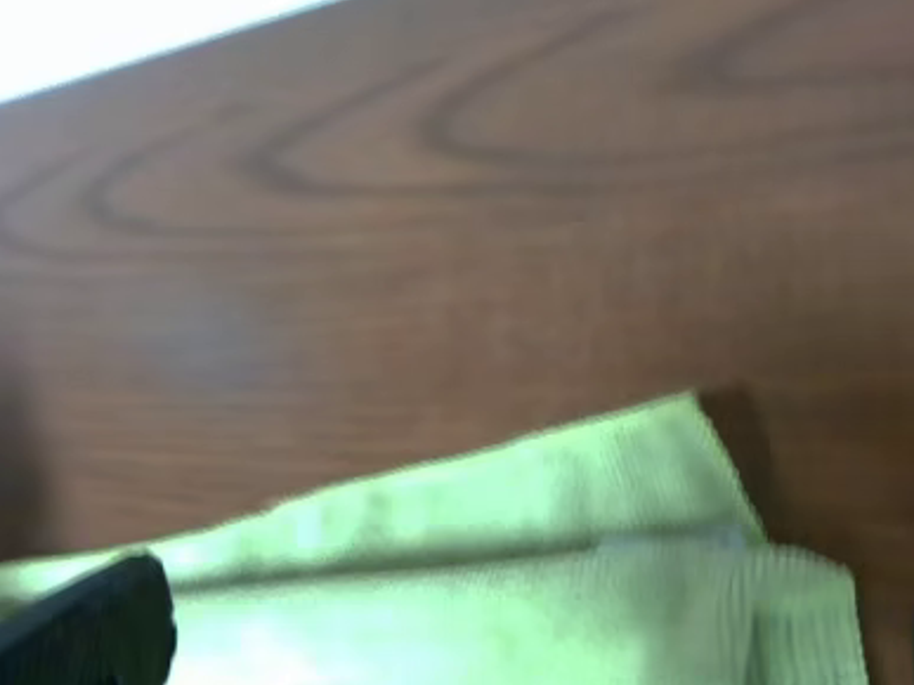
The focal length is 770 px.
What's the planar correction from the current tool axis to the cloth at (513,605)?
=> left: 6 millimeters, down: 68 millimeters
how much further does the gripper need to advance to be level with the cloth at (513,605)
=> about 75 millimeters
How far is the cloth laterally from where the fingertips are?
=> left: 6 millimeters
